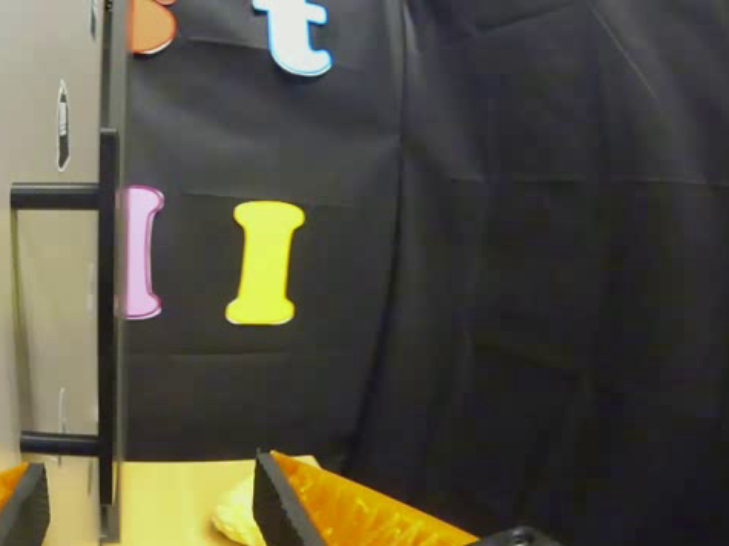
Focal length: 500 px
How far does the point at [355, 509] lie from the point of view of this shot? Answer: ~4.2 inches
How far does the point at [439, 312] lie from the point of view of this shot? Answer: ~41.3 inches
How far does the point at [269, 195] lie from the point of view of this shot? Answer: ~37.5 inches
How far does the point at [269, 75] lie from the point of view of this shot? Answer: ~36.6 inches
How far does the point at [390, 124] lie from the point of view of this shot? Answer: ~43.0 inches
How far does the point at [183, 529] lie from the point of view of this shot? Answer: ~25.8 inches
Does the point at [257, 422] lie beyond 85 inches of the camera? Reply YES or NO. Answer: NO
